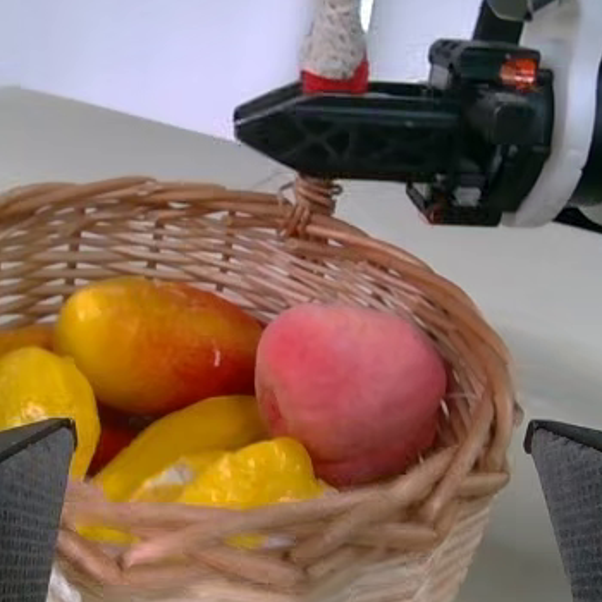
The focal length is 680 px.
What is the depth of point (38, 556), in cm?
8.9
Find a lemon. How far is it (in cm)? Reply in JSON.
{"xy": [31, 384], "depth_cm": 21.5}
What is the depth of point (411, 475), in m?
0.145
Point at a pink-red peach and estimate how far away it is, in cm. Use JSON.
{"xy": [350, 375], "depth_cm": 21.5}
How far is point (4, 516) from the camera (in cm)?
7.7
